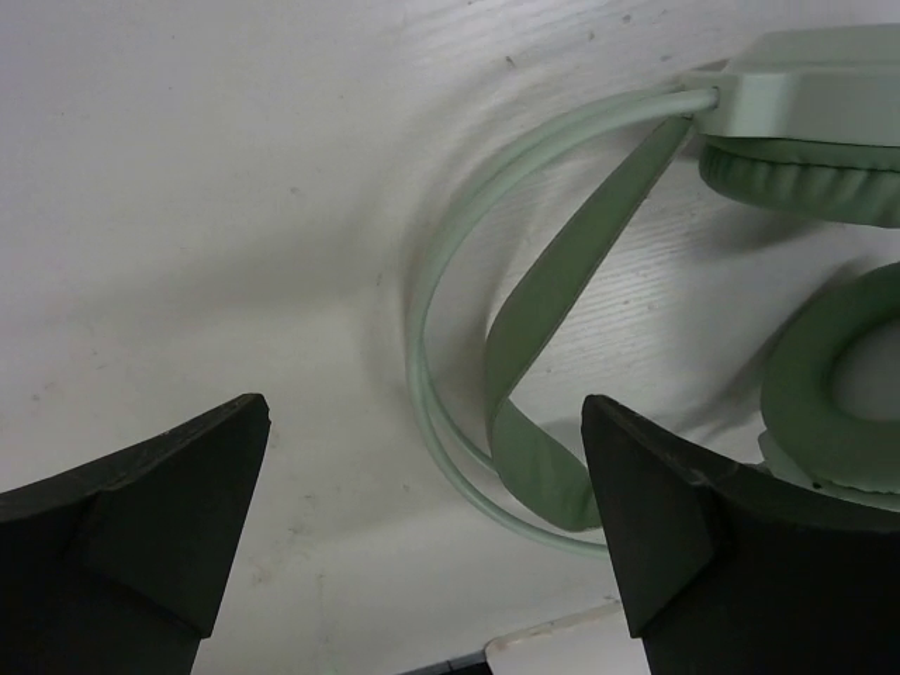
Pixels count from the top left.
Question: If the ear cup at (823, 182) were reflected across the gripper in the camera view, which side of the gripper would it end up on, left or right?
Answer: left

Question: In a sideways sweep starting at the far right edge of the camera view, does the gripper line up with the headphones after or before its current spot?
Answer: before

